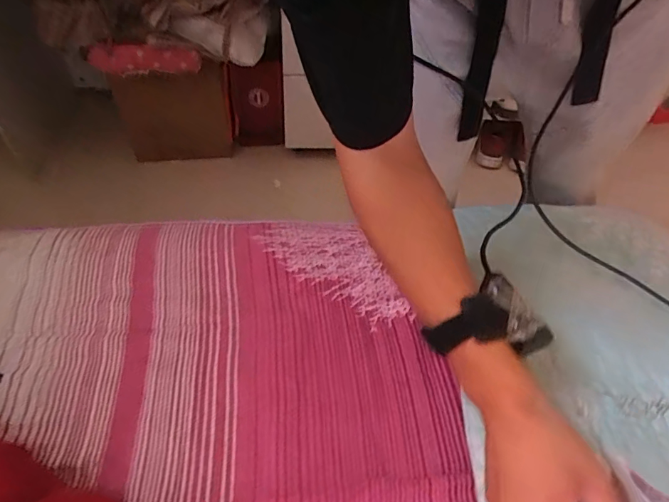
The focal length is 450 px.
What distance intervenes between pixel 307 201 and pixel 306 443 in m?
1.056

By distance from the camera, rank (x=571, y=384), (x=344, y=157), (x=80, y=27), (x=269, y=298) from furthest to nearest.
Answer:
1. (x=80, y=27)
2. (x=269, y=298)
3. (x=571, y=384)
4. (x=344, y=157)

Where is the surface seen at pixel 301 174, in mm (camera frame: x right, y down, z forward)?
(-104, -239, 1405)

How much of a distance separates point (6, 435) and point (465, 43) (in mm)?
615

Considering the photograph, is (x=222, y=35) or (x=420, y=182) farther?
(x=222, y=35)

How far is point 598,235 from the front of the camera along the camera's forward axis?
591 mm

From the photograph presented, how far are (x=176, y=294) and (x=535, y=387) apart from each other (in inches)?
15.06

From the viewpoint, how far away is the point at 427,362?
49.1 centimetres

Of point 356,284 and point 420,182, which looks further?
point 356,284

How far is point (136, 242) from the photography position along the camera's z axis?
57.2cm

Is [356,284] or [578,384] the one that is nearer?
[578,384]

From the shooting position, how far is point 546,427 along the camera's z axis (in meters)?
0.309

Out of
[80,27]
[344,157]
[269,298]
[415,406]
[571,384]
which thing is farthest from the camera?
[80,27]

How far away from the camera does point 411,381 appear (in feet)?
1.566

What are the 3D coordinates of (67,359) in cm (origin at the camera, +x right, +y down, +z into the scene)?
(-27.8, 11.4, 46.5)

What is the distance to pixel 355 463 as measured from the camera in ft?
1.373

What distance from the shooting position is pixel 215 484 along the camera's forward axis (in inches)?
15.77

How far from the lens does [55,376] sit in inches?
17.84

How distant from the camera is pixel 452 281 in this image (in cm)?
34.1

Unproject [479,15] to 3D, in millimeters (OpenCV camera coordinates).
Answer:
(156, -254, 484)

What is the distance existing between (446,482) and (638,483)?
149 mm

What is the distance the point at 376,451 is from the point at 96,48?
988mm

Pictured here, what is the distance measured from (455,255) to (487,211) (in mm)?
319
